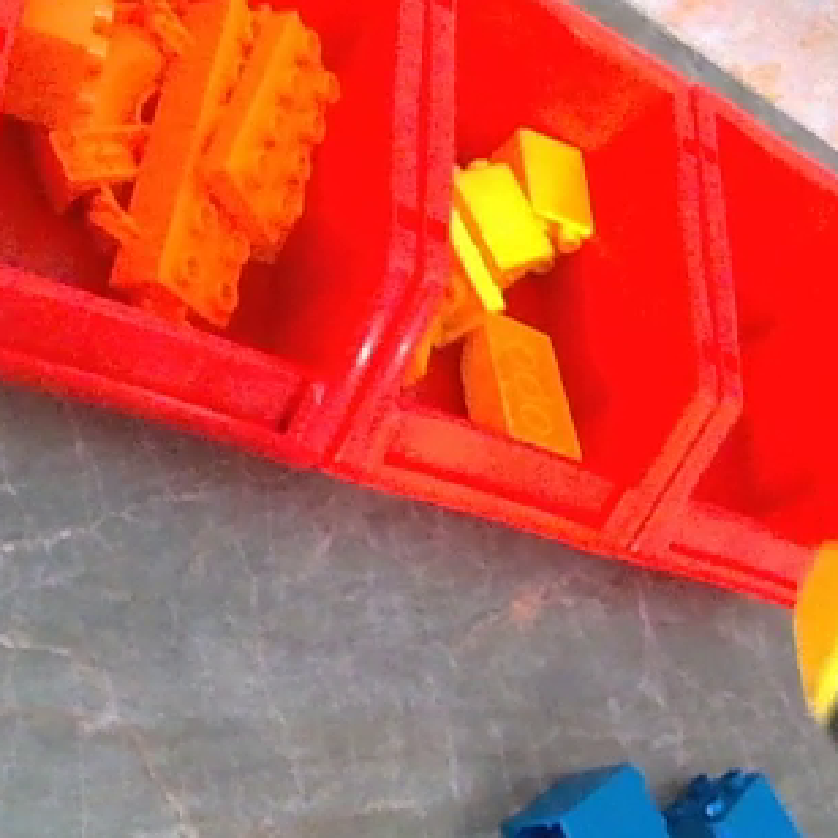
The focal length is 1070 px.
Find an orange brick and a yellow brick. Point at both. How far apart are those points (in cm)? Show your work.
Orange brick: at (512, 379), depth ≈ 38.0 cm
Yellow brick: at (548, 167), depth ≈ 41.3 cm
Gap across the image ≈ 8.9 cm
Depth gap = 41.3 - 38.0 = 3.3 cm
Distance = √(gap across the image² + depth gap²) = √(8.9² + 3.3²) = 9.5 cm
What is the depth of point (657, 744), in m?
0.41
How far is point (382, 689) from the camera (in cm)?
34.4
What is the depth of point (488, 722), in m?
0.36
